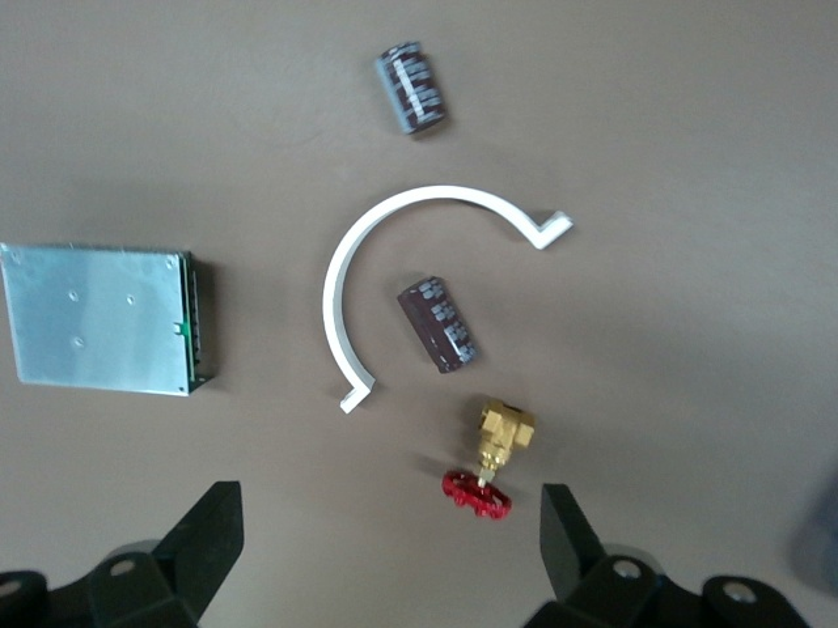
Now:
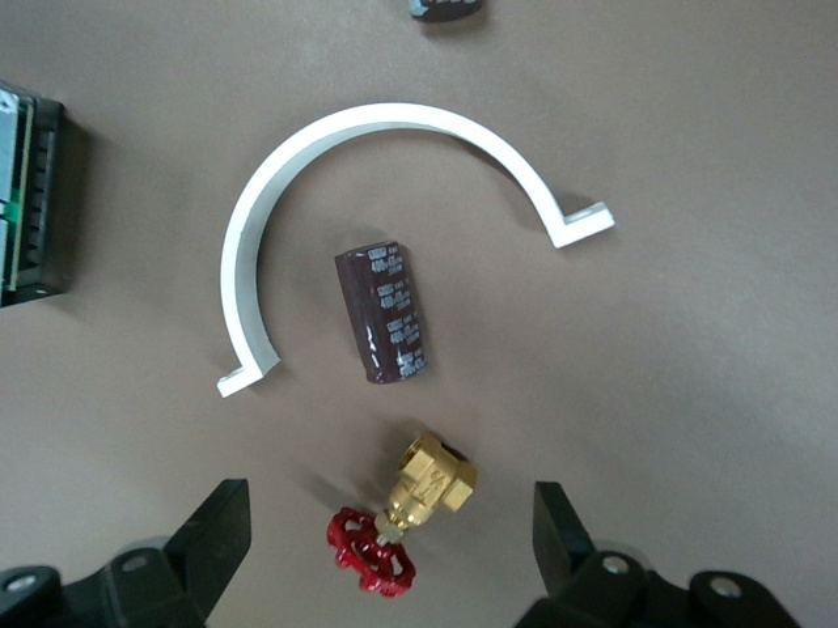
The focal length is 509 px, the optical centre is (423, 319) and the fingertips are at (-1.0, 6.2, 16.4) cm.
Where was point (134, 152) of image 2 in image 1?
[242, 268]
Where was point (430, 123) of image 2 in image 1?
[433, 194]
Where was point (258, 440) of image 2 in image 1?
[374, 442]
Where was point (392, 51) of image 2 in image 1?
[396, 156]
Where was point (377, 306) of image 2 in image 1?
[434, 321]
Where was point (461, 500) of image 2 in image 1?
[528, 437]
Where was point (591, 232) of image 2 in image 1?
[559, 232]
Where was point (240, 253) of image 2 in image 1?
[334, 312]
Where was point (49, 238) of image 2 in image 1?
[201, 341]
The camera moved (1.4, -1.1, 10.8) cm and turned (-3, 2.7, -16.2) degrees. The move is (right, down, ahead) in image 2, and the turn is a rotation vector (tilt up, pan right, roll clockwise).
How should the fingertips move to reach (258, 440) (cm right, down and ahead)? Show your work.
In image 1: (374, 442)
Lens distortion: small
Without the rotation = (374, 442) rotated by (3, -2.7, 16.2) degrees = (322, 393)
Disparity in x = 322 − 258 = 64 px
Pixels from centre = 322 − 423 = -101 px
Depth = (focal length × move right − pixels from centre × move ahead) / disparity = (509 × 1.4 − (-101) × 10.8) / 64 = (712.6 − (-1090.8)) / 64 = 1803.4 / 64 = 28.2 cm
Right of the camera = (x − centre x) × depth / focal length = (258 − 423) × 28.2 / 509 = -9.1 cm
Down from the camera = (y − centre y) × depth / focal length = (440 − 319) × 28.2 / 509 = 6.7 cm
From the fingertips = (right, down, depth) − fingertips = (-9.1, 6.7, 28.2) − (-1.0, 6.2, 16.4) = (-8.1, 0.5, 11.8) cm
Between the fingers? no
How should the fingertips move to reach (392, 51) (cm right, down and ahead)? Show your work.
In image 1: (396, 156)
Lens distortion: small
Without the rotation = (396, 156) rotated by (3, -2.7, 16.2) degrees = (423, 122)
Disparity in y = 122 − 51 = 71 px
Pixels from centre = 122 − 319 = -197 px
Depth = (focal length × move down − pixels from centre × move ahead) / disparity = (509 × (-1.1) − (-197) × 10.8) / 71 = (-559.9 − (-2127.6)) / 71 = 1567.7 / 71 = 22.1 cm
Right of the camera = (x − centre x) × depth / focal length = (392 − 423) × 22.1 / 509 = -1.3 cm
Down from the camera = (y − centre y) × depth / focal length = (51 − 319) × 22.1 / 509 = -11.6 cm
From the fingertips = (right, down, depth) − fingertips = (-1.3, -11.6, 22.1) − (-1.0, 6.2, 16.4) = (-0.3, -17.8, 5.7) cm
Between the fingers? no
